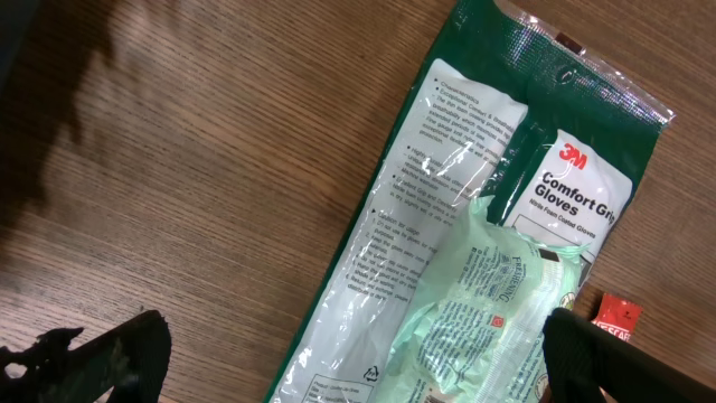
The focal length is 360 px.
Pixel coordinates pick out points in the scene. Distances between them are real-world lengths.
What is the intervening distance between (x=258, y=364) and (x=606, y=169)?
20.5 centimetres

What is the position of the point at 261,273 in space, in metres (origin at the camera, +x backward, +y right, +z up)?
(-0.179, -0.048, -0.035)

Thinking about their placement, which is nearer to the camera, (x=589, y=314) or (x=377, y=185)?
(x=377, y=185)

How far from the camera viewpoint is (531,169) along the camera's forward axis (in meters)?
0.178

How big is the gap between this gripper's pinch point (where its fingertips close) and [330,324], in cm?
7.3

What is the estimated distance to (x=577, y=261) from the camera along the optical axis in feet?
0.565

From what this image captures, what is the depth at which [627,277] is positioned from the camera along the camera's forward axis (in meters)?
0.208

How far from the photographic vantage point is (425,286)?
16.1 centimetres

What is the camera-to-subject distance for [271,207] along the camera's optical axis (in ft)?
0.578

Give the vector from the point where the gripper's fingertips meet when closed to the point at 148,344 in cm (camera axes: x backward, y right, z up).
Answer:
(1.0, -4.9, 0.0)

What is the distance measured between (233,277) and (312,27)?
0.126 metres

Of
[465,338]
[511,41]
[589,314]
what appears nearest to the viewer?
[465,338]

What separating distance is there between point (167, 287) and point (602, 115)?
0.239 meters

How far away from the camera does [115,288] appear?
171mm

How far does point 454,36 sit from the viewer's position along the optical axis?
0.175m

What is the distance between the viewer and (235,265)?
0.177 meters

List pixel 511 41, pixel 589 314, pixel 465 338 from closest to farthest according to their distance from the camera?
pixel 465 338 < pixel 511 41 < pixel 589 314

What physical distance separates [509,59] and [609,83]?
2.43 inches

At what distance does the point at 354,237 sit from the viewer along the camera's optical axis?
166mm

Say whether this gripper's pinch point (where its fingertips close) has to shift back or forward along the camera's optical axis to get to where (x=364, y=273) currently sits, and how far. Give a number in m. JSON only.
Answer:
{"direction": "forward", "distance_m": 0.070}

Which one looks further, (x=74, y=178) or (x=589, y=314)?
(x=589, y=314)

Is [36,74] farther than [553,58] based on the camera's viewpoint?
No

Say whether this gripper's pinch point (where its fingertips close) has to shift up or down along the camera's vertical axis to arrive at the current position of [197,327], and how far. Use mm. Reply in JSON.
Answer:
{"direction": "down", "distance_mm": 28}

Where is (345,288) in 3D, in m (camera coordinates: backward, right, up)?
(-0.164, -0.007, -0.039)

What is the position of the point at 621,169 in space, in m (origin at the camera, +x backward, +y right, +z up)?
(-0.192, 0.140, 0.017)

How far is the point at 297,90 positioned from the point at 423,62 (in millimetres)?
64

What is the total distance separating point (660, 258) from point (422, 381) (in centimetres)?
16.3
